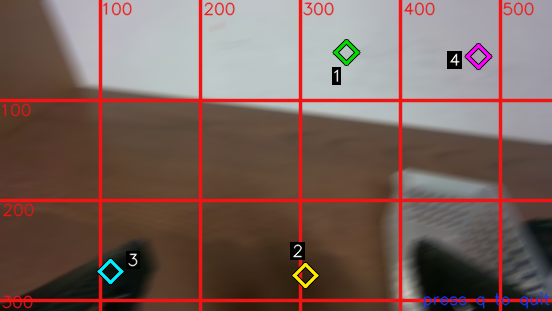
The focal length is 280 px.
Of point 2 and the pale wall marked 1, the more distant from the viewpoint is the pale wall marked 1.
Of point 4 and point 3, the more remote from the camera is point 4.
